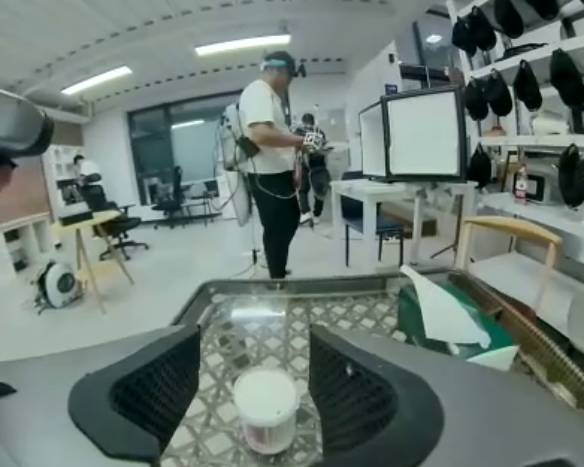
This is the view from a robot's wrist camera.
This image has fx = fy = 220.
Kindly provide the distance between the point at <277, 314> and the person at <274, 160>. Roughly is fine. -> Around 1.0 metres
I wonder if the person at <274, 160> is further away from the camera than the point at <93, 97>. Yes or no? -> No
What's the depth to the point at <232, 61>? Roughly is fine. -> Around 3.2 metres
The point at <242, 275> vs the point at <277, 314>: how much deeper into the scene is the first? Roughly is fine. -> Around 1.5 metres
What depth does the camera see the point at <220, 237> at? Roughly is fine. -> Around 3.0 metres
